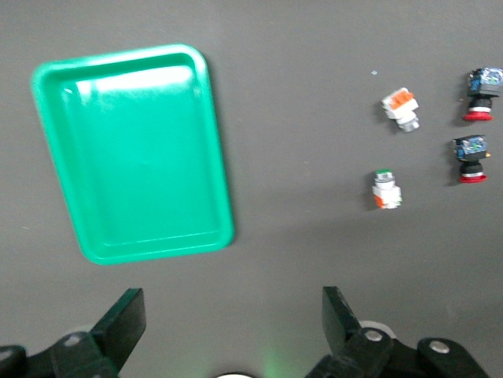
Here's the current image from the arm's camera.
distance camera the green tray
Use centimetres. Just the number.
50.4
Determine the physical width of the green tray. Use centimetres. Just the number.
26.7
